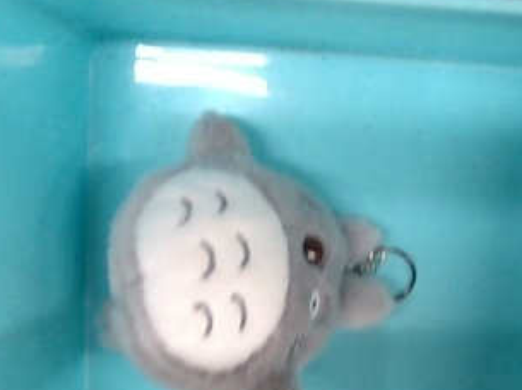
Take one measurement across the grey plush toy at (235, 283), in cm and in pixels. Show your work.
Real size ~ 8.6 cm
Edge pixels: (164, 381), (305, 190)
Apparent size = sqrt((305 - 164)**2 + (381 - 190)**2) = 237 px
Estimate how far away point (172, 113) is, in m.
0.28
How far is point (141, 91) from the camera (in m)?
0.28
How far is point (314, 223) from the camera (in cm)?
24.3
